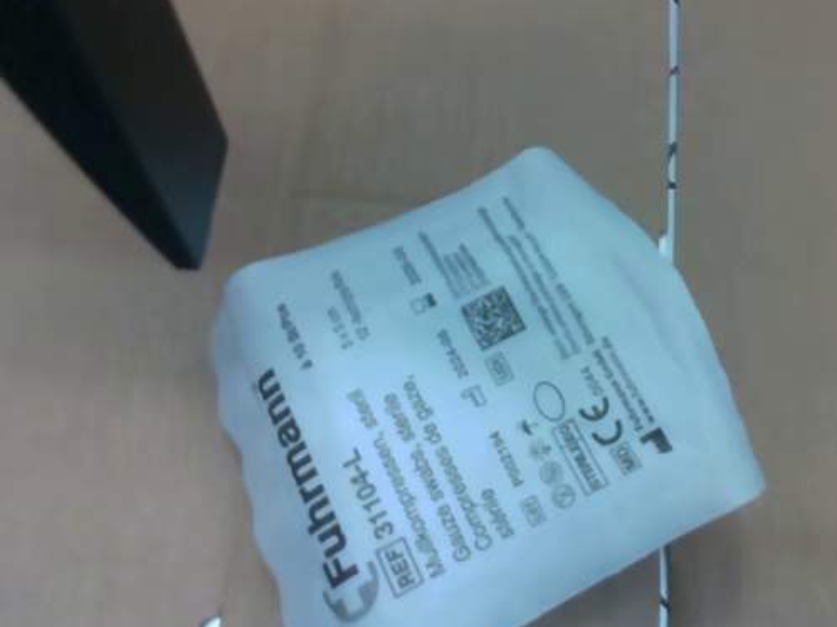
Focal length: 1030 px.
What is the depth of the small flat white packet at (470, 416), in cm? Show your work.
Real span: about 8.1 cm
Edges: (252, 506), (703, 321)
Apparent span = sqrt((703 - 252)^2 + (506 - 321)^2) = 487 px
Distance from the camera = focal length * real span / apparent span = 1030 * 8.1 / 487 = 17.1 cm
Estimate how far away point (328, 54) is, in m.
0.22
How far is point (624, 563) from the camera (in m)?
0.16
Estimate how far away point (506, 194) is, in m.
0.18
